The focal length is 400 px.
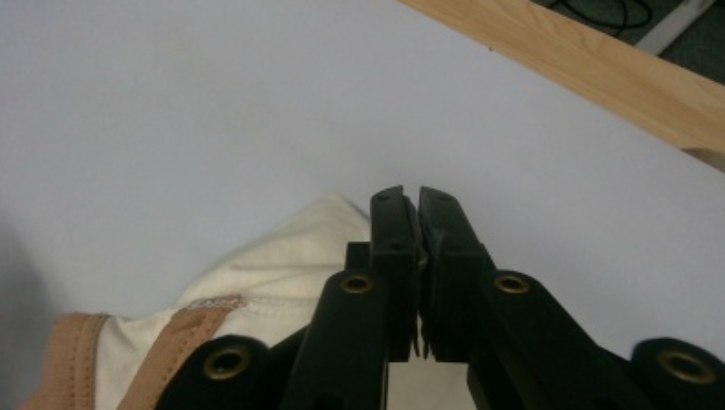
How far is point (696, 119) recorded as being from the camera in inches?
9.94

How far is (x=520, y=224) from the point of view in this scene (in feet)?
0.639

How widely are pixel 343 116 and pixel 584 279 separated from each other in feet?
0.509

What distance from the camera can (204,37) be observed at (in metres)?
0.290

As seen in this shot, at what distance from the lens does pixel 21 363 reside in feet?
0.571

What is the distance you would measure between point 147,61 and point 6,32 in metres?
0.127

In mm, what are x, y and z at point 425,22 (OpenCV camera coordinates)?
(46, -132, 286)

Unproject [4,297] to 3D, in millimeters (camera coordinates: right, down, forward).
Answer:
(-169, 44, 191)

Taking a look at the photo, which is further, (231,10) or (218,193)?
(231,10)

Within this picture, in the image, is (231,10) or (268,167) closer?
(268,167)

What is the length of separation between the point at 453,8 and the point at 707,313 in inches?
10.88

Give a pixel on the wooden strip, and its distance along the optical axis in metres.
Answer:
(577,55), 0.291 metres

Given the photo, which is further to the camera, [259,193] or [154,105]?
[154,105]

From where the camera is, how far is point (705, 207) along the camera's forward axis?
0.640 feet

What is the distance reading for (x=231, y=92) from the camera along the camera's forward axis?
25.7 cm

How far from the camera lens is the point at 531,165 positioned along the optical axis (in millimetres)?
213

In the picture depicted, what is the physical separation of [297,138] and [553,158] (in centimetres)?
14.4

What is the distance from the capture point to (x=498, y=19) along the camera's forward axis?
0.319 m
